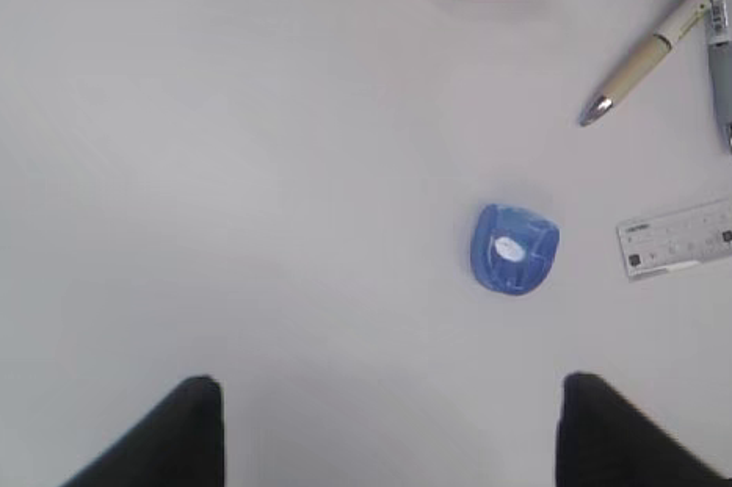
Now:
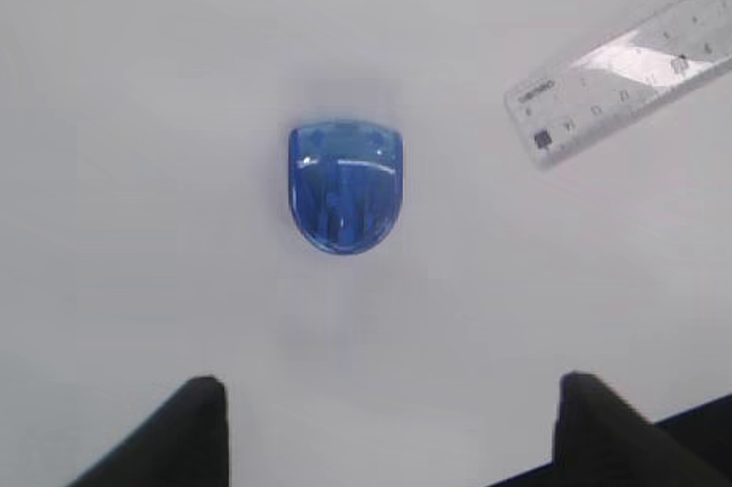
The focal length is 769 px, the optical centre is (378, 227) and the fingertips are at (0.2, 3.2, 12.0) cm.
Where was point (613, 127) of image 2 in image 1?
[680, 265]
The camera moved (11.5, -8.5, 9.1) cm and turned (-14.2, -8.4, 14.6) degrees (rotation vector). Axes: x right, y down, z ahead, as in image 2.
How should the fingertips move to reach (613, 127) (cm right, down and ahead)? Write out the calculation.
Match in image 1: (680, 265)
Lens distortion: small
Without the rotation = (680, 265) rotated by (14.2, 8.4, -14.6) degrees = (805, -33)
Shift in x = 805 - 613 = 192 px
Pixels from centre = 805 - 378 = 427 px
Depth = (focal length × move right - pixels from centre × move ahead) / shift = (769 × 11.5 - 427 × 9.1) / 192 = (8843.5 - 3885.7) / 192 = 4957.8 / 192 = 25.8 cm
Right of the camera = (x - centre x) × depth / focal length = (613 - 378) × 25.8 / 769 = 7.9 cm
Down from the camera = (y - centre y) × depth / focal length = (127 - 227) × 25.8 / 769 = -3.4 cm
Offset = (right, down, depth) - fingertips = (7.9, -3.4, 25.8) - (0.2, 3.2, 12.0) = (7.7, -6.6, 13.8) cm
Between the fingers? no
